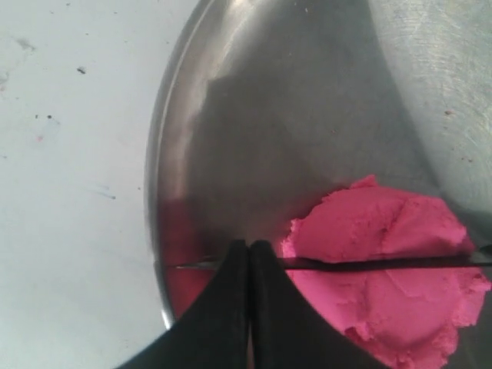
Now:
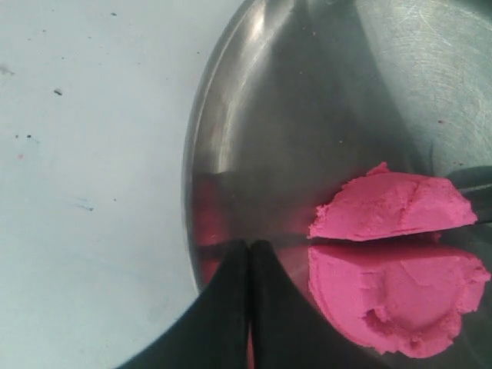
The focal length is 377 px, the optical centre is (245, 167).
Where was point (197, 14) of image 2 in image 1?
out of view
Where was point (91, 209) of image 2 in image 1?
[114, 198]
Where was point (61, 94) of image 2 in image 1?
[85, 72]
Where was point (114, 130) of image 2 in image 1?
[139, 113]
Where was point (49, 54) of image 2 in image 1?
[73, 29]
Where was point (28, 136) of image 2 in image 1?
[49, 116]
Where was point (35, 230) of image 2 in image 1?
[53, 218]
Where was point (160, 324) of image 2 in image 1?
hidden
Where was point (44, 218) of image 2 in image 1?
[64, 206]
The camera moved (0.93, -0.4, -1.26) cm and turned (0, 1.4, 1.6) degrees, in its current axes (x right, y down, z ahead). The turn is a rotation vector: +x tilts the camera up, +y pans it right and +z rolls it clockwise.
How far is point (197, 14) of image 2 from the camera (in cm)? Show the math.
Match in image 1: out of view, so can't triangulate
Depth ≈ 16.7 cm
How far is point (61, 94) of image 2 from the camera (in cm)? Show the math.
Match in image 1: (85, 72)
Lens distortion: small
Without the rotation = (85, 72) rotated by (0, -1.4, -1.6) degrees = (71, 76)
Shift in y = 76 - 94 = -18 px
Pixels from centre = 76 - 167 = -91 px
Depth = (focal length × move down - pixels from centre × move ahead) / shift = (377 × (-0.4) - (-91) × (-1.26)) / (-18) = (-150.8 - 114.66) / (-18) = -265.46 / (-18) = 14.7 cm
